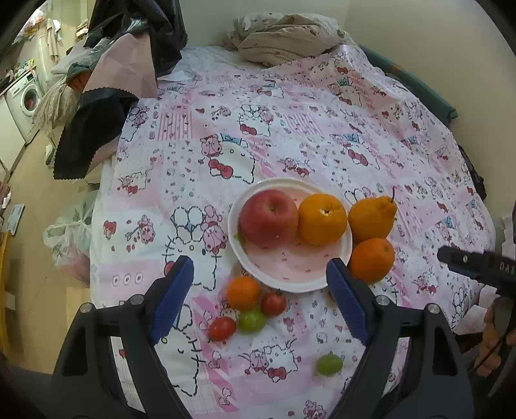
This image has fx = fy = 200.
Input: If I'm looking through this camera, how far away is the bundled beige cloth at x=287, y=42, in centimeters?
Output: 63.5 cm.
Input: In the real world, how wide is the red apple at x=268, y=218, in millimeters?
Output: 83 mm.
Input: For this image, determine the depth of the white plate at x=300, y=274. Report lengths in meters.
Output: 0.277 m.
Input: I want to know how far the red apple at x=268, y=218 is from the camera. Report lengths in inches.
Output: 10.0 in.
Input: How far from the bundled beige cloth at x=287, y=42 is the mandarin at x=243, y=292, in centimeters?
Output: 92.3 cm.
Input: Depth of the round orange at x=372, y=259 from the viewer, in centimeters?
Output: 24.5 cm.
